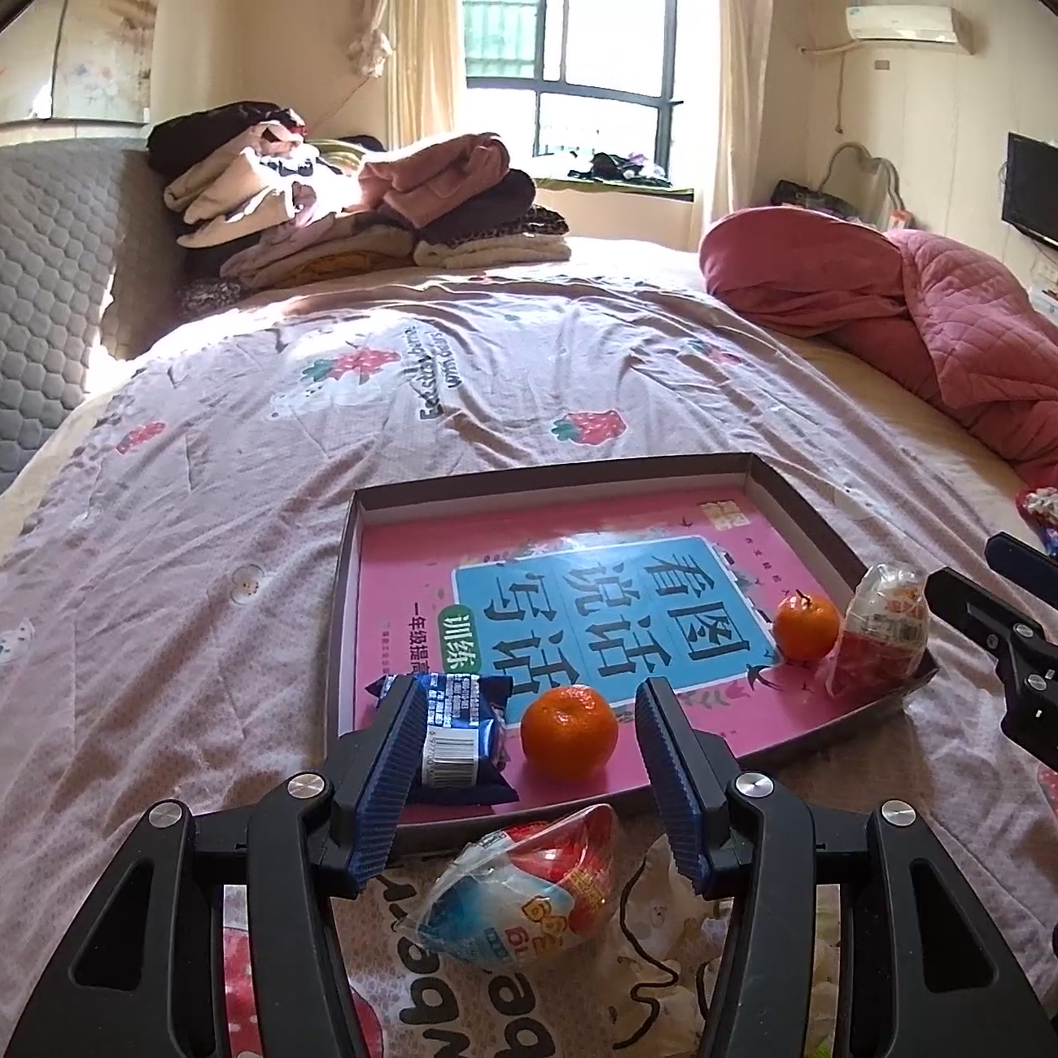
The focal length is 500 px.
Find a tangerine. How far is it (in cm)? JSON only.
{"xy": [569, 729], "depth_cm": 18.9}
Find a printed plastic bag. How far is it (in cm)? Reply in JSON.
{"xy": [517, 891], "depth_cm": 12.7}
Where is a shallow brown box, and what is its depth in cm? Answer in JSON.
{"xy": [561, 481], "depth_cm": 34.7}
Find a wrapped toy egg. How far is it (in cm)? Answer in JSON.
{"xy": [882, 631], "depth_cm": 20.0}
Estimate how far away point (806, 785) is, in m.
0.19
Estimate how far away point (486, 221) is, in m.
0.97
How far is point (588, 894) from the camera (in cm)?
13.1
